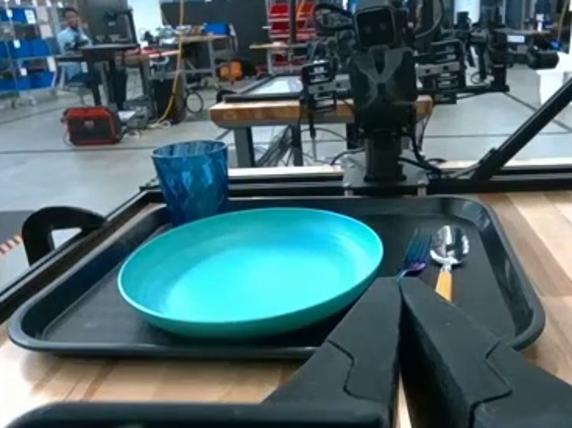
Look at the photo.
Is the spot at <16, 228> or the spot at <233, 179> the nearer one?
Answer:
the spot at <233, 179>
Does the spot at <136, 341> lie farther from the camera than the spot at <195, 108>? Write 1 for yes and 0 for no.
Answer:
0
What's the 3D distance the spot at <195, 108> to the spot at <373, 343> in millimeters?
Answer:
5911 mm
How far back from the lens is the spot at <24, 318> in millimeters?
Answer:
470 mm
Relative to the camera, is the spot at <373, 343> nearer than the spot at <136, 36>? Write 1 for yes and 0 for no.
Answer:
1
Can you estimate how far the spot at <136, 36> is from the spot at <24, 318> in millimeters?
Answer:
5479 mm
